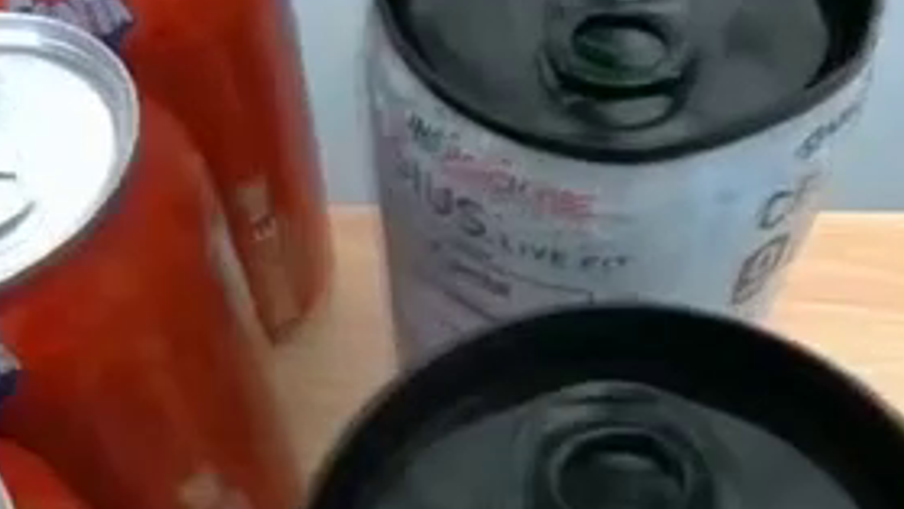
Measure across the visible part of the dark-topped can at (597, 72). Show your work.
Actual span ≈ 5.4 cm
Edges: (370, 101), (872, 39)
Span in the image = √((872 − 370)² + (101 − 39)²) = 506 px
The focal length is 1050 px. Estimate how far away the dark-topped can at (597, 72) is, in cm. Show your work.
Distance = focal length × actual span ÷ span in the image = 1050 × 5.4 ÷ 506 = 11.2 cm
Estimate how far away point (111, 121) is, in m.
0.150
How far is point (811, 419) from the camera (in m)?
0.091
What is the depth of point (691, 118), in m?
0.107
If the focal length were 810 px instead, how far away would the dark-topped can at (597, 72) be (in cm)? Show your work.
Distance = focal length × actual span ÷ span in the image = 810 × 5.4 ÷ 506 = 8.6 cm
